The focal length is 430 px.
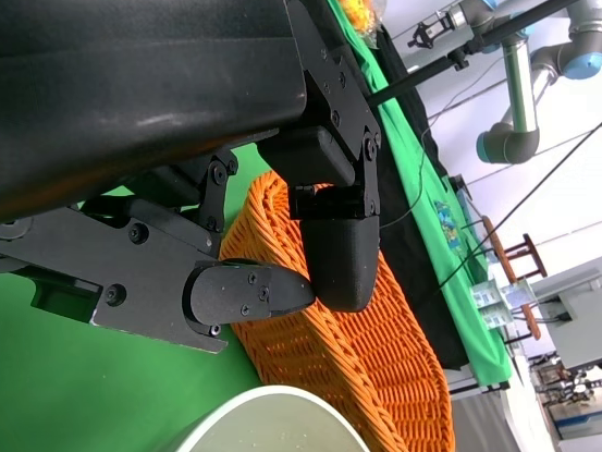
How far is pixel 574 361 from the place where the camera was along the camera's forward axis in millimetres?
1065

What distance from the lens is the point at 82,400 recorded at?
0.670 feet

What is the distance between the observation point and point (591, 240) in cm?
164.4

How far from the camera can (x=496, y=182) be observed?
1.744 meters

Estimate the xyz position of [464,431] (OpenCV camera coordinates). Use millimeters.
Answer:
(1181, 1488, 2996)

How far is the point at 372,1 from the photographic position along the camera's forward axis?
36.42 inches

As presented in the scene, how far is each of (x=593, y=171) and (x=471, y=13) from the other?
0.827 metres

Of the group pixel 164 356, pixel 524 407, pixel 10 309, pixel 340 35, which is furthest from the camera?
pixel 524 407

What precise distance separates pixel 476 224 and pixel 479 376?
0.491 metres

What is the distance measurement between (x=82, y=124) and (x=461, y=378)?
1.006 meters

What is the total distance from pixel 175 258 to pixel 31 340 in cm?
13.2

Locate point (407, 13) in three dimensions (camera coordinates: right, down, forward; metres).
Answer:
(0.339, -0.674, 1.350)

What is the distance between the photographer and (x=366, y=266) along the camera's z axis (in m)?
0.151

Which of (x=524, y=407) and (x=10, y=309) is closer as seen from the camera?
(x=10, y=309)

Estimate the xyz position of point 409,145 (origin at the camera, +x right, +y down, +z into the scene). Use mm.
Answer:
(239, -177, 934)

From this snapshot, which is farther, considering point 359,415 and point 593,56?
point 593,56

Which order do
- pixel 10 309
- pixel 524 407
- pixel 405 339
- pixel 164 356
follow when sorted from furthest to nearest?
pixel 524 407, pixel 405 339, pixel 164 356, pixel 10 309

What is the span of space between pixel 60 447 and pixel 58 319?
0.190 ft

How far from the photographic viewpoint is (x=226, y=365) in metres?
0.298

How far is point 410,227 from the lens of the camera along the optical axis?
0.885 meters

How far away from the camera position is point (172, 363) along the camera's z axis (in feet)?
0.849

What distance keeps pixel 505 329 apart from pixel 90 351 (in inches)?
39.63
